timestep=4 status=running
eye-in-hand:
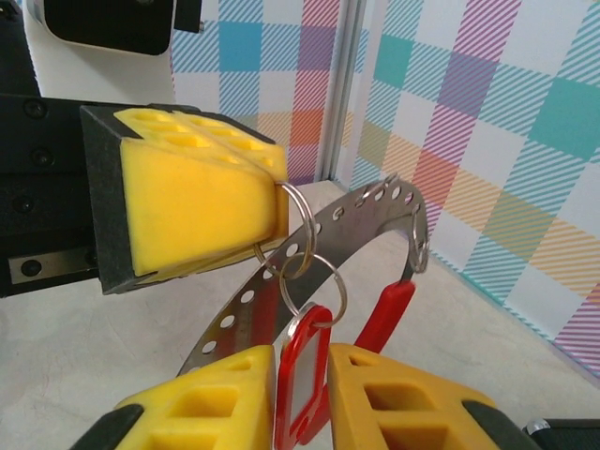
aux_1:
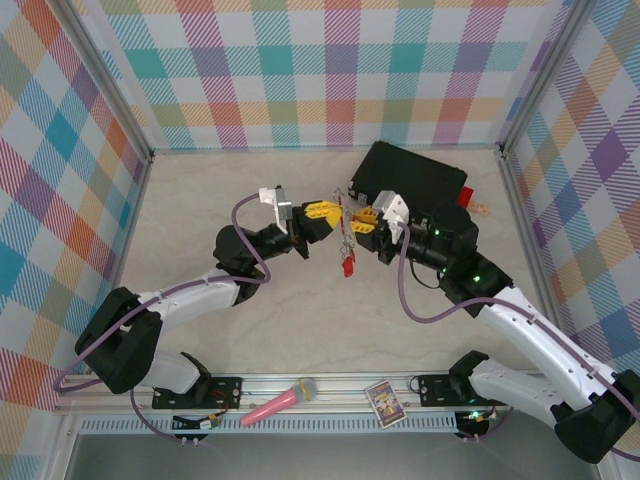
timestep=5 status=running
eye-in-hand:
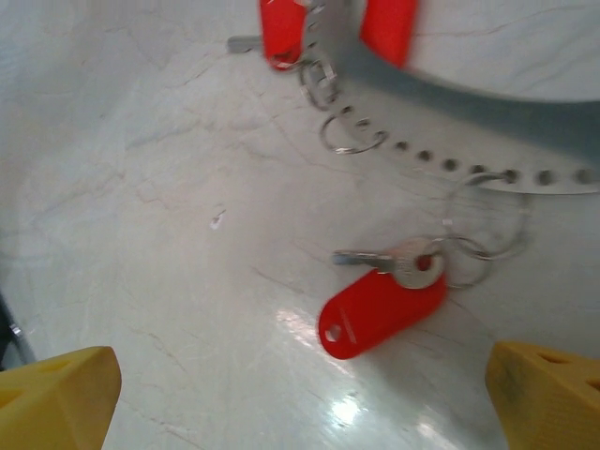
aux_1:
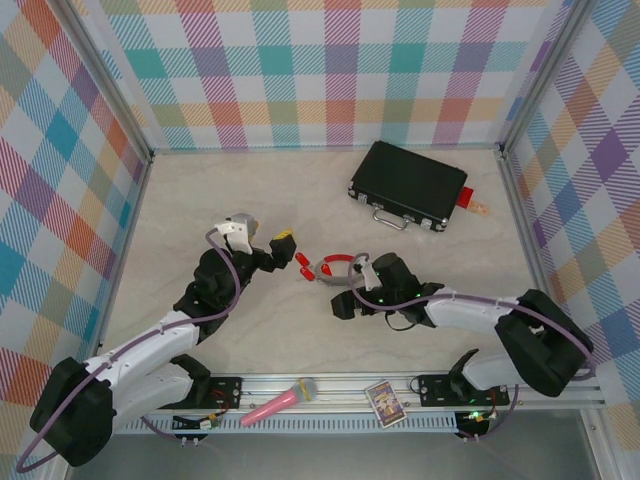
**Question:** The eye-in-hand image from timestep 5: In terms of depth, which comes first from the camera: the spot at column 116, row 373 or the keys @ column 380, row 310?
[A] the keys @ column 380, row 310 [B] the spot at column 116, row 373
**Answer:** B

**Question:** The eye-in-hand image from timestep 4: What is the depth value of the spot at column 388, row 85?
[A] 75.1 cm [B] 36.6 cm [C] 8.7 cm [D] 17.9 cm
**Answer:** A

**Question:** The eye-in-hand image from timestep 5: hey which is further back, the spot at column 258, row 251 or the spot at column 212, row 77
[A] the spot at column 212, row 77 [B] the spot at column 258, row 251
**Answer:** A

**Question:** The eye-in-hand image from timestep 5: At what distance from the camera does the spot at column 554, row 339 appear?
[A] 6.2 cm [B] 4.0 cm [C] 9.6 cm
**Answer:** C

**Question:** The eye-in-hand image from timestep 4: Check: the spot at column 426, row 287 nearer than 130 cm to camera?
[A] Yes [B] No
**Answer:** A

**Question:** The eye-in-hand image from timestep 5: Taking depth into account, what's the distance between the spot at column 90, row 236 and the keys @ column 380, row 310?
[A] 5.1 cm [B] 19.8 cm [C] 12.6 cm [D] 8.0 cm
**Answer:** B

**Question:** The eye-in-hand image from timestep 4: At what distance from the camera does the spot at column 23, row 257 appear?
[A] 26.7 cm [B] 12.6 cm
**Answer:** B

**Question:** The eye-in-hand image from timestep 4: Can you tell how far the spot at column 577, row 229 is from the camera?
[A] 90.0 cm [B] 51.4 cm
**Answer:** B

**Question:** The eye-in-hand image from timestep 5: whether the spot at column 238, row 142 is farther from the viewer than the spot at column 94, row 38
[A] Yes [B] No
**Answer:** B

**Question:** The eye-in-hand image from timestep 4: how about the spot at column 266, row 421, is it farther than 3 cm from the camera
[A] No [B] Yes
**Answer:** B

